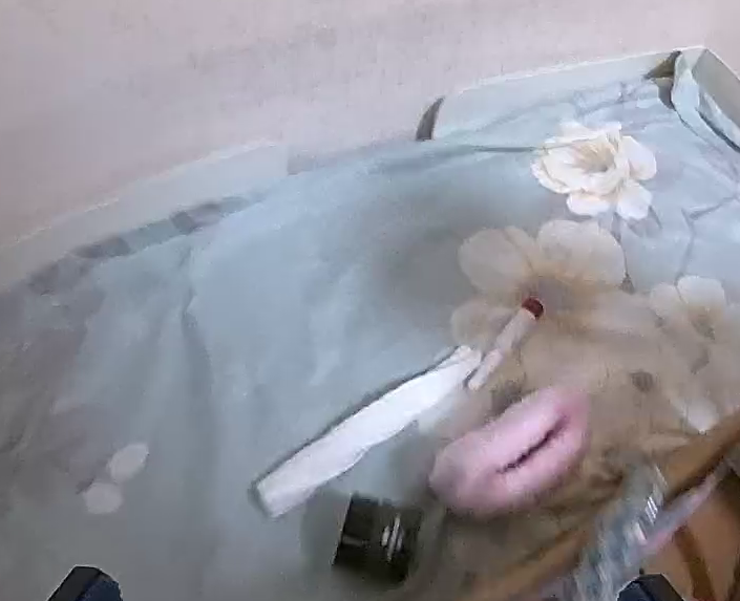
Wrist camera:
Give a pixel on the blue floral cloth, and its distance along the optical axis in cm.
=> column 120, row 379, 28.1 cm
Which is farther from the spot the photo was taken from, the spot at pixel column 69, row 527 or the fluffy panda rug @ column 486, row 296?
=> I don't see any fluffy panda rug in this image.
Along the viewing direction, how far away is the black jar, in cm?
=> 26.0 cm
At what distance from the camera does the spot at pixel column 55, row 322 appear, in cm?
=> 27.6 cm
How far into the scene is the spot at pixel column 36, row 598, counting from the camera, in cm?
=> 21.7 cm
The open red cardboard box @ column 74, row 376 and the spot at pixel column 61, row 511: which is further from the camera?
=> This image doesn't seem to have an open red cardboard box in it.
